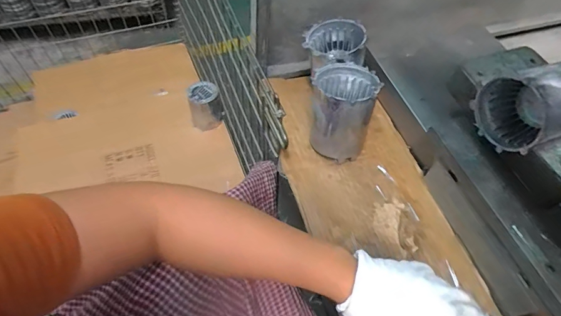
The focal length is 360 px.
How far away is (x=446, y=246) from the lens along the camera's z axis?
19.53 inches

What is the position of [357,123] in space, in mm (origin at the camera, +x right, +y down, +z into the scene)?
(109, -49, 505)

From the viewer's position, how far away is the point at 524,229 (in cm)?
41.7

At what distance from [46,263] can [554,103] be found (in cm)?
50.0

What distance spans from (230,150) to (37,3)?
128.6 cm

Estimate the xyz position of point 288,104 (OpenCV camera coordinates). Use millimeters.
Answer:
(14, -92, 610)

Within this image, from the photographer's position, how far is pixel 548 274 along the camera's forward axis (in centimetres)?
38.5

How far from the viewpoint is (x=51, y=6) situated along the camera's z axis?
163.8 cm

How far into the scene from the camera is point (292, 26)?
63.6cm

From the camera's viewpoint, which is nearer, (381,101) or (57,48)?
(381,101)

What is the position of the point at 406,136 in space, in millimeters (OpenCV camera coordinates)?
(211, -35, 599)

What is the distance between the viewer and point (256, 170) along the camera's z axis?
533mm

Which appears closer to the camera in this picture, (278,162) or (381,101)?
(278,162)

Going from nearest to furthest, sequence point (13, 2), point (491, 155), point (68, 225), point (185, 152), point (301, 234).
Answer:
point (68, 225) < point (301, 234) < point (491, 155) < point (185, 152) < point (13, 2)

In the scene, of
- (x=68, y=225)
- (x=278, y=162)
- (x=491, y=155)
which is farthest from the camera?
(x=278, y=162)

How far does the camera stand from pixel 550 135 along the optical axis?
42.1 centimetres

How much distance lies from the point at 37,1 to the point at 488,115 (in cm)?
188.5

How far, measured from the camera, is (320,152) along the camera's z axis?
21.98 inches

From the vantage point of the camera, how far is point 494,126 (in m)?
0.47

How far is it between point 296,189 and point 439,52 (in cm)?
36.9

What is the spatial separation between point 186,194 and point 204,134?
70.9 centimetres

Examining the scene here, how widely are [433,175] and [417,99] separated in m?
0.13

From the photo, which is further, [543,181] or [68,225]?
[543,181]
